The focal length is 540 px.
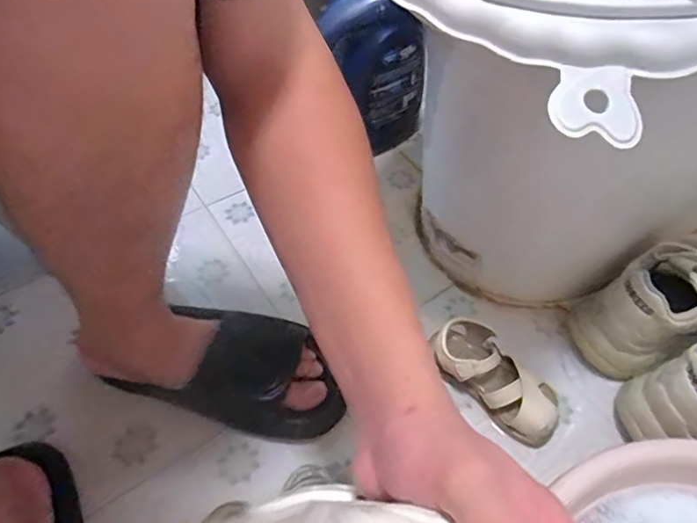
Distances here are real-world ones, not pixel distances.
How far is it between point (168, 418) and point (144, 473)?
0.181 ft

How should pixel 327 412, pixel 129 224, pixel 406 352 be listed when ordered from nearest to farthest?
pixel 406 352 → pixel 129 224 → pixel 327 412

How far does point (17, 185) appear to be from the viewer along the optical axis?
0.29m

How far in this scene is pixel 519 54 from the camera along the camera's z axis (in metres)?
0.33

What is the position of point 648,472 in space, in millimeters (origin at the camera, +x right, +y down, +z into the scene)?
(254, 176, 459)

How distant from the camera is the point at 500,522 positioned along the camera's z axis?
0.21 metres

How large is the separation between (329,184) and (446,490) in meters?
0.18

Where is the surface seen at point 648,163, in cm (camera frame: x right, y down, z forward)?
(78.5, -25.7, 133.9)

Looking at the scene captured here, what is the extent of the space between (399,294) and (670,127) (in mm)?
1244

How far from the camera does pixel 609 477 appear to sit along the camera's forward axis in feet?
1.53

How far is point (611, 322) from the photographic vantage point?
1.917 ft

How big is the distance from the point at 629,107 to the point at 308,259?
0.22m

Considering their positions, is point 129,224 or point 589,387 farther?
point 589,387

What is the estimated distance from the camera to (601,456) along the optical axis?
47.0cm

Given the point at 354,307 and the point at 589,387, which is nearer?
the point at 354,307

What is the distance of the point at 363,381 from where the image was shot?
0.29m

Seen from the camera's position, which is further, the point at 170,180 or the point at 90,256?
the point at 90,256

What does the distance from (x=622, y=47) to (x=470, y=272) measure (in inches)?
15.44

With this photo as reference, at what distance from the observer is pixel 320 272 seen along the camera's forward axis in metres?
0.32

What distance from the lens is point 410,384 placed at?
285 mm

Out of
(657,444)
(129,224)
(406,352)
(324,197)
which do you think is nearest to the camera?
(406,352)

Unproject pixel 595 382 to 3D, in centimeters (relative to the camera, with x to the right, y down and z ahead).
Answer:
(28.3, 13.6, 61.4)

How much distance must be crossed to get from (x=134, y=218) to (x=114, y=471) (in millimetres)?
321
